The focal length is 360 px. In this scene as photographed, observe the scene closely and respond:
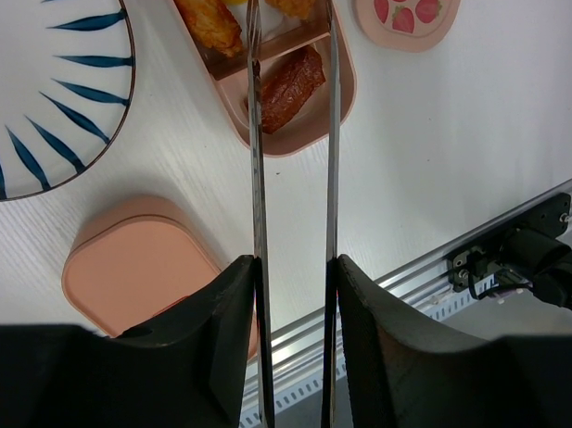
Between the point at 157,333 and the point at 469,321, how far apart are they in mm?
589

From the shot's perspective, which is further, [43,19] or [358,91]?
[358,91]

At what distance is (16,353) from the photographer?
0.111 feet

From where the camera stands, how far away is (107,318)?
0.285 metres

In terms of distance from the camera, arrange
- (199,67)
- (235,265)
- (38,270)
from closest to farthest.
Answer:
(235,265), (199,67), (38,270)

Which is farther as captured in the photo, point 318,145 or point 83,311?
point 318,145

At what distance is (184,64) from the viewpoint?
268 millimetres

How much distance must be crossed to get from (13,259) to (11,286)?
0.086 feet

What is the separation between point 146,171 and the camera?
29.3cm

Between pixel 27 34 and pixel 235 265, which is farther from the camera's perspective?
pixel 27 34

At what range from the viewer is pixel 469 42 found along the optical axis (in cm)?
34.0

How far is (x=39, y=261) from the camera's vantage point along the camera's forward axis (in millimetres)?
296

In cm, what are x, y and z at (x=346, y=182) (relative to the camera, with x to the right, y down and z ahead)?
(6.1, -3.1, 36.4)

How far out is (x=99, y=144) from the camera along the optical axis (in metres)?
0.263

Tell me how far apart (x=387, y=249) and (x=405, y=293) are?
0.283ft

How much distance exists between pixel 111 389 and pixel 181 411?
24 mm

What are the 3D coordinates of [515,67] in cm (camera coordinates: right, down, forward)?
(24.0, -15.4, 37.2)

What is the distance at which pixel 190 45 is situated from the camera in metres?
0.264

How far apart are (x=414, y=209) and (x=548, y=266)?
0.576 ft

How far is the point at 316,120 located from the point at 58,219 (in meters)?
0.223

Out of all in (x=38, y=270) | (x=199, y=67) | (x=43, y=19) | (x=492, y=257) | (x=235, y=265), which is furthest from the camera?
(x=492, y=257)

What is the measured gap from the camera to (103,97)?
9.94 inches

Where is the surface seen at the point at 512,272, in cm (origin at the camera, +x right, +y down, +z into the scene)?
(32.1, 8.3, 50.4)
